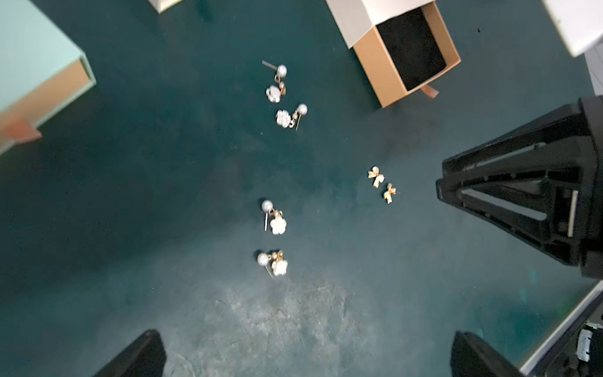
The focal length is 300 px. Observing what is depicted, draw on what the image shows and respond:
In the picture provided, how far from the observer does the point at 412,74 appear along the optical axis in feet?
0.87

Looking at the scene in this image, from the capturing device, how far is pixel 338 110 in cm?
25.0

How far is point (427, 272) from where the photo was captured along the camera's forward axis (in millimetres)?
272

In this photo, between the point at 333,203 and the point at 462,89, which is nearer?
the point at 333,203

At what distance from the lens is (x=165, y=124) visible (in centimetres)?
19.2

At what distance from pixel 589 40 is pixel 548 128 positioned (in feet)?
0.19

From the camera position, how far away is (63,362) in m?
0.16

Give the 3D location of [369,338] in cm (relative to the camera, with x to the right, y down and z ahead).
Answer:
(5.5, 11.2, 23.9)

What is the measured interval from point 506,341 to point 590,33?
0.30m

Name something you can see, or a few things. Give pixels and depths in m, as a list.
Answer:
- desk [71,247]: 0.165 m

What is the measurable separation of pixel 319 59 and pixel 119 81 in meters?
0.15

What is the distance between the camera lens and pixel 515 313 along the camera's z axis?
32.2cm

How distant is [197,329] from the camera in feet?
0.61

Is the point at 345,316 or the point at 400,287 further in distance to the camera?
the point at 400,287

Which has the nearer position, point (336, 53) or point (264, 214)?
point (264, 214)

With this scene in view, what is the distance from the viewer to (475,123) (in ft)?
1.07

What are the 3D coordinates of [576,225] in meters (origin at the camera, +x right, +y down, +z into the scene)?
(0.137, 0.017, 0.145)

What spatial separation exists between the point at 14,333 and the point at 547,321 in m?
0.48
